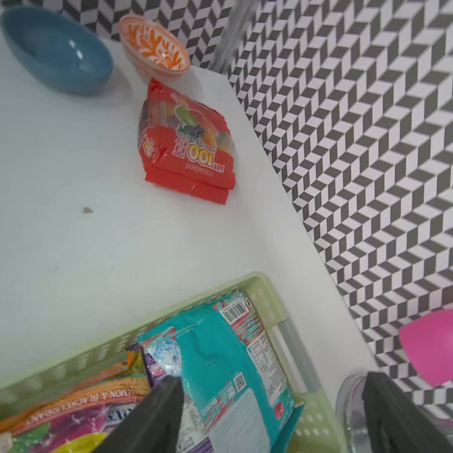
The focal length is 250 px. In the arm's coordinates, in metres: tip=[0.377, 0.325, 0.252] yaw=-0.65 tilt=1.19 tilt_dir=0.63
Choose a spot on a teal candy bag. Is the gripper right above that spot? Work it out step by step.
Teal candy bag: pixel (211, 345)
Going straight down, the gripper lands at: (127, 414)
Gap right in the picture: about 0.051 m
Gap up in the picture: about 0.054 m
Picture right, in the arm's axes = (cos(yaw), sin(yaw)) = (cos(-0.65), sin(-0.65)) = (0.796, -0.605)
Picture up, in the arm's axes = (-sin(yaw), cos(yaw)) = (0.605, 0.796)
Move = gap right * picture right + gap up * picture up = 0.051 * (0.796, -0.605) + 0.054 * (0.605, 0.796) = (0.073, 0.012) m
Goal = tip + move = (0.377, 0.325) + (0.073, 0.012) = (0.450, 0.337) m
Distance to move = sqrt(0.073^2 + 0.012^2) = 0.074 m
Lined up (within 0.02 m)? 0.074 >= 0.02, so no
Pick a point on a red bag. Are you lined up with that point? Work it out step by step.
Red bag: pixel (184, 136)
Going straight down, the gripper lands at: (127, 414)
Gap right in the picture: about -0.031 m (measured in the arm's xy plane; from this camera angle, the point appears right of the landing spot)
Gap up in the picture: about 0.313 m
Picture right, in the arm's axes = (cos(yaw), sin(yaw)) = (cos(-0.65), sin(-0.65)) = (0.796, -0.605)
Picture up, in the arm's axes = (-sin(yaw), cos(yaw)) = (0.605, 0.796)
Move = gap right * picture right + gap up * picture up = -0.031 * (0.796, -0.605) + 0.313 * (0.605, 0.796) = (0.165, 0.268) m
Goal = tip + move = (0.377, 0.325) + (0.165, 0.268) = (0.542, 0.593) m
Distance to move = sqrt(0.165^2 + 0.268^2) = 0.315 m
Lined up (within 0.02 m)? 0.315 >= 0.02, so no
